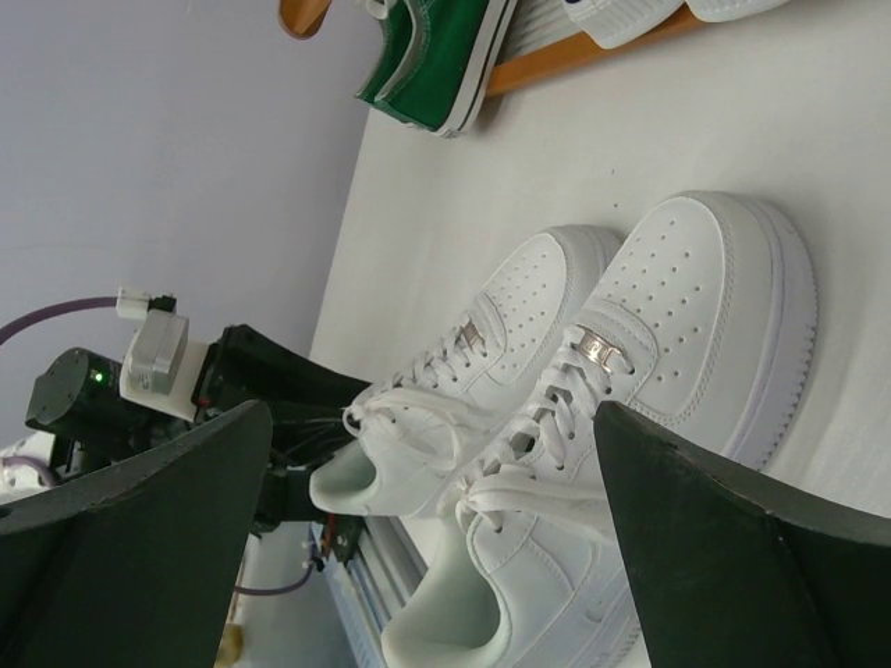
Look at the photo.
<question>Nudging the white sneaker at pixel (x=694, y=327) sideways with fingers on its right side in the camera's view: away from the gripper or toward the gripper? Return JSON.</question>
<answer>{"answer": "toward the gripper"}</answer>
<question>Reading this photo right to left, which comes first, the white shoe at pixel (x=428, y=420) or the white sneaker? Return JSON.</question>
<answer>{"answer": "the white sneaker"}</answer>
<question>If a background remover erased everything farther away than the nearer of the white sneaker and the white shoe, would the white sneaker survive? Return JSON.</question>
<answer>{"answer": "yes"}</answer>
